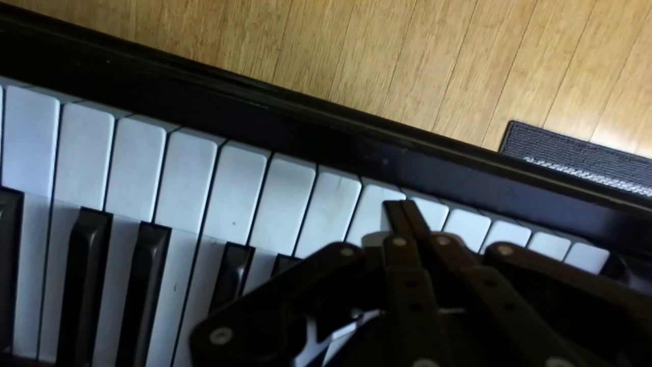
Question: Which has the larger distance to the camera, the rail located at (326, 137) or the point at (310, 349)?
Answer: The rail located at (326, 137)

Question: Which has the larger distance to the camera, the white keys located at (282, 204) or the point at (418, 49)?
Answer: The point at (418, 49)

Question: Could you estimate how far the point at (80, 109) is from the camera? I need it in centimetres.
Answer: 16.7 centimetres

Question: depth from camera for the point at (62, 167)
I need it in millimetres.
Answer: 174 millimetres

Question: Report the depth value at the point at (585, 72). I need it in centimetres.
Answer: 88.2 centimetres

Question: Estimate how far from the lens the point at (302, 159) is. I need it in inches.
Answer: 7.6 inches

